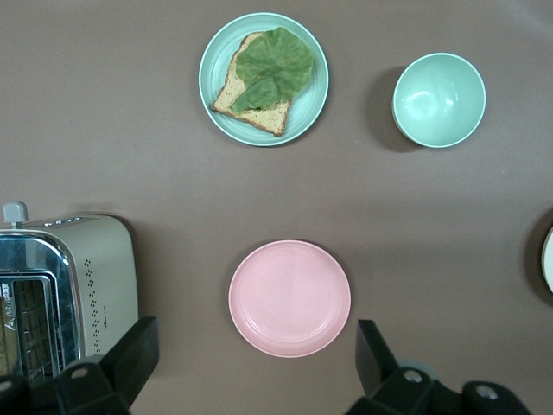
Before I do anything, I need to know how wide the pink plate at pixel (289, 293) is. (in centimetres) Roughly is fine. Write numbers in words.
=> Twenty centimetres
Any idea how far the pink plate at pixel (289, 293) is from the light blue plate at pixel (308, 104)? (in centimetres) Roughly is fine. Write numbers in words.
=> Thirty-one centimetres
